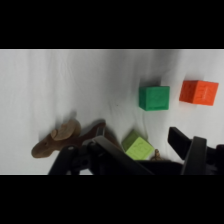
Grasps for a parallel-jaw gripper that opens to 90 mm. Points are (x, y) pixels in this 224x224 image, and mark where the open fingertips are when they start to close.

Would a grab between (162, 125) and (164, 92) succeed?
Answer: No

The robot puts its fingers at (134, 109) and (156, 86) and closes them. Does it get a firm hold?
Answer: No

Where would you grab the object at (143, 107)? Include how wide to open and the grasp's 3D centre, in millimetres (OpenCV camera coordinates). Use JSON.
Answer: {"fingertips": [[151, 113], [153, 80]], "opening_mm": 85, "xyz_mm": [102, -40, 310]}

